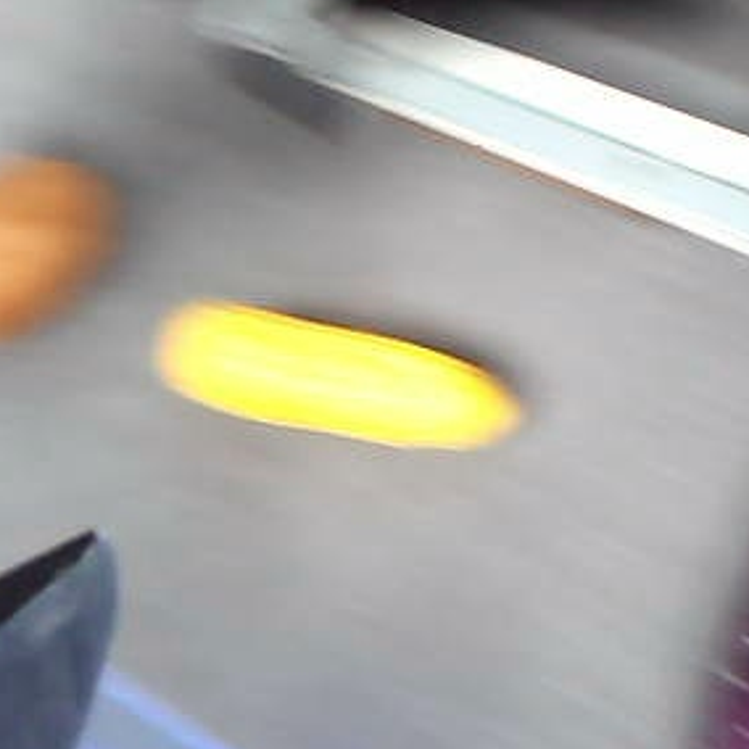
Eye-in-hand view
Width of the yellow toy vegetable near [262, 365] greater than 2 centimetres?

yep

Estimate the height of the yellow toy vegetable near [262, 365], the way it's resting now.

3.9 centimetres

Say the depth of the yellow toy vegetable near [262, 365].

45.8 centimetres

